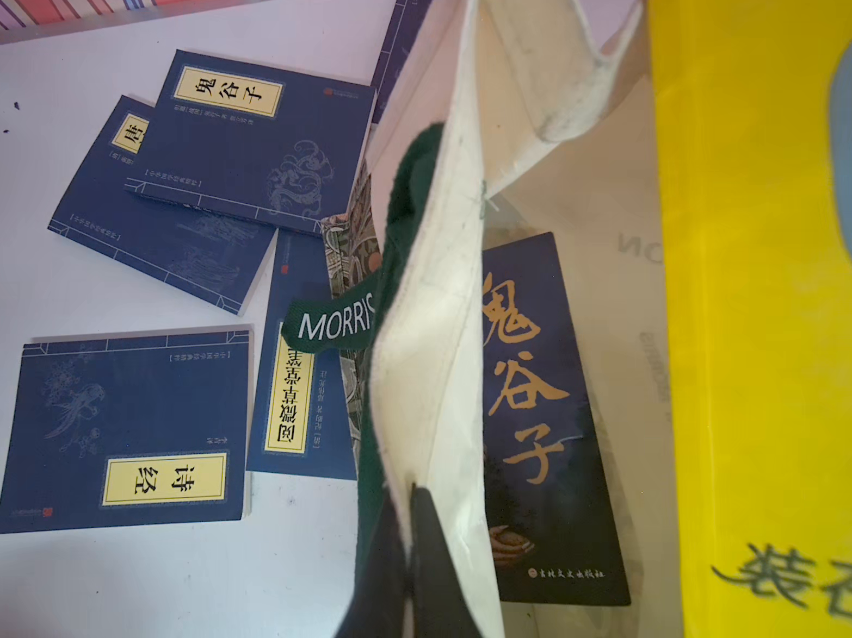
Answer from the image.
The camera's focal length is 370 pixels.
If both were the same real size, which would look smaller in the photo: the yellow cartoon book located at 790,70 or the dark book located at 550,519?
the dark book
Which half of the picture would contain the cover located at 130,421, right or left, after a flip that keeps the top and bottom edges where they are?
right
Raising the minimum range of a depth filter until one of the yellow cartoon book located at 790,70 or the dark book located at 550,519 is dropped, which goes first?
the yellow cartoon book
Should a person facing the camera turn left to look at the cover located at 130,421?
no
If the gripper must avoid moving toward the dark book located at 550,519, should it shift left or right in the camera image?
left
